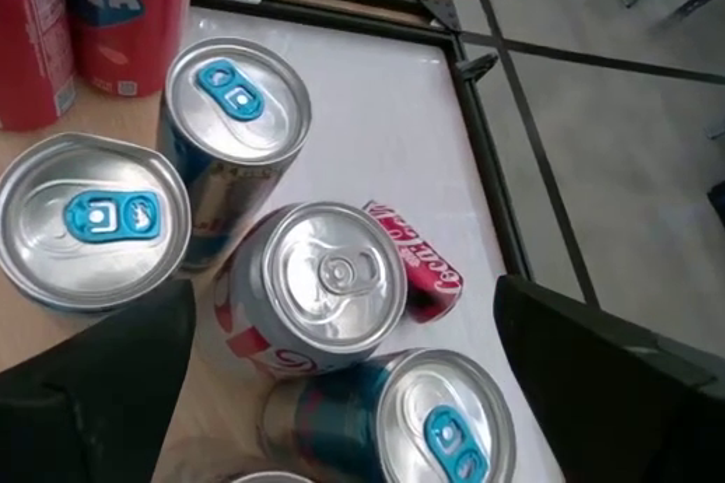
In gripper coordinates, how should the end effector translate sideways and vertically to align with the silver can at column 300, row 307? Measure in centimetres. Left 1.1cm and down 2.1cm
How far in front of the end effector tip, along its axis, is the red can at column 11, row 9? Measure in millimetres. 103mm
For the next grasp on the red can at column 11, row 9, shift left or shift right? Left
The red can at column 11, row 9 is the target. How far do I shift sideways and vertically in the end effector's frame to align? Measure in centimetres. Left 12.7cm and up 7.5cm
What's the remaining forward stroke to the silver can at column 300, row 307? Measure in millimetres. 35mm
